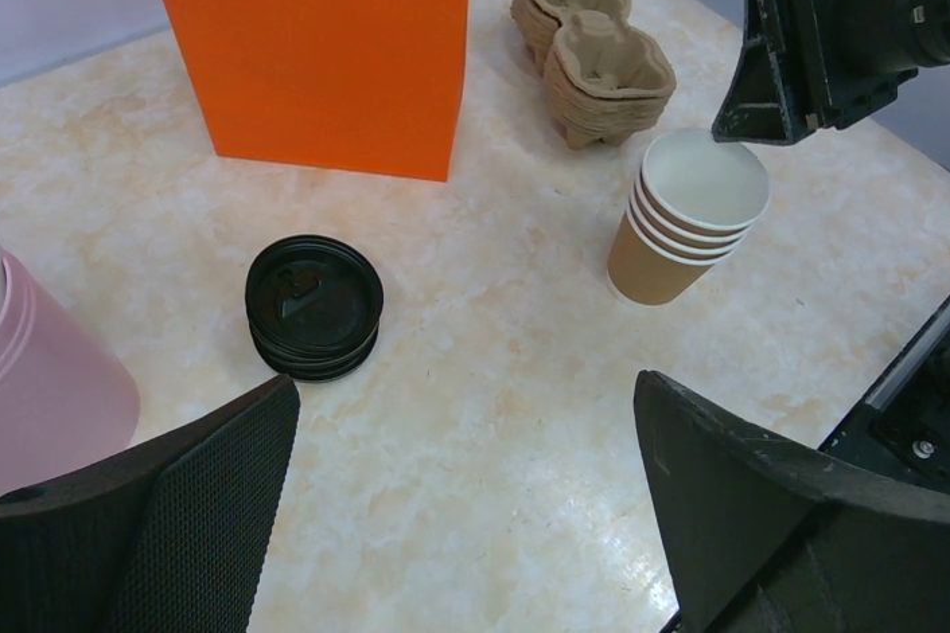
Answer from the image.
Input: Tell me how much farther the gripper must advance to line up with the orange bag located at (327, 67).
a. 229 mm
b. 338 mm
c. 498 mm
d. 734 mm
Output: b
Input: For alignment with the orange bag, is a rightward move of the end effector required?
a. Yes
b. No
Output: b
Input: I want to know the distance between the gripper fingertips and the black lid.
a. 139 mm
b. 283 mm
Output: b
